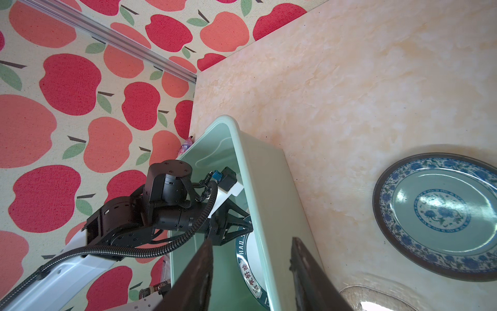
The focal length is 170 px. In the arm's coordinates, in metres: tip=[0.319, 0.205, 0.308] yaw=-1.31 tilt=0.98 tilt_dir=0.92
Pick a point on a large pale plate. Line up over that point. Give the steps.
Large pale plate: at (435, 195)
Going straight down, the gripper lands at: (362, 215)
Offset right in the picture ≈ 0.097 m
Offset up in the picture ≈ 0.033 m
Picture right, in the arm's axes = (cos(yaw), sin(yaw)) = (cos(-1.31), sin(-1.31)) = (0.258, -0.966)
Picture up, in the arm's axes = (-sin(yaw), cos(yaw)) = (0.966, 0.258)
Move = offset right * picture right + offset up * picture up = 0.097 * (0.258, -0.966) + 0.033 * (0.966, 0.258) = (0.057, -0.085) m
New position = tip + move = (0.319, 0.205) + (0.057, -0.085) = (0.376, 0.120) m
Length of the move = sqrt(0.057^2 + (-0.085)^2) = 0.102 m
Already lined up (within 0.02 m)? 0.102 >= 0.02, so no
